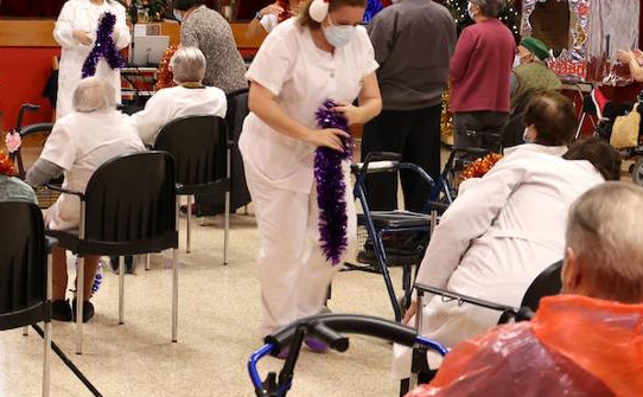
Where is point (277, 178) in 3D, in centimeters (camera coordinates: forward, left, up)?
(533, 16, 7)

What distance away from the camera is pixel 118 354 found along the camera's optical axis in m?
5.53

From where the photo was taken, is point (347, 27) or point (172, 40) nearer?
point (347, 27)

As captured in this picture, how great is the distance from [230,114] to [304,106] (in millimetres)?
2591

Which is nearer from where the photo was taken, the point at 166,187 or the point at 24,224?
the point at 24,224

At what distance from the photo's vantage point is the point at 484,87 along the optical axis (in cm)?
766

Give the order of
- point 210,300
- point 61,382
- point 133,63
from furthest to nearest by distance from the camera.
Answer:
1. point 133,63
2. point 210,300
3. point 61,382

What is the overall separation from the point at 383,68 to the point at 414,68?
15cm

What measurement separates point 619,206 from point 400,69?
15.5 feet

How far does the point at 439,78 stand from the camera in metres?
7.25

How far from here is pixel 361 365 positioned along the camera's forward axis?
5501 mm

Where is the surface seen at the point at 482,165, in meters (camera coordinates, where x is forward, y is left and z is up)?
(4.73, -0.51, 0.11)

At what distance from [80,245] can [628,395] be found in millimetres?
3329

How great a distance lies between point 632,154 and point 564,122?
595 centimetres

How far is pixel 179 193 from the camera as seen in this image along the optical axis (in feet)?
22.0

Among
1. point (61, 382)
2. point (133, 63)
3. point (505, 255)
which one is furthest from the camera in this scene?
point (133, 63)

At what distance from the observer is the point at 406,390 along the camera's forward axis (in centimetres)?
418

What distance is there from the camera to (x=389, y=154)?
6554 mm

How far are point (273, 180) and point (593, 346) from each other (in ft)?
10.0

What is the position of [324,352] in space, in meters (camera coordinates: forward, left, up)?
(5.70, -0.01, -0.60)

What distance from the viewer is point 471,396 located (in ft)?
7.76

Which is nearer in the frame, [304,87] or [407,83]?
[304,87]

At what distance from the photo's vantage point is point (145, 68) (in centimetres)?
1036
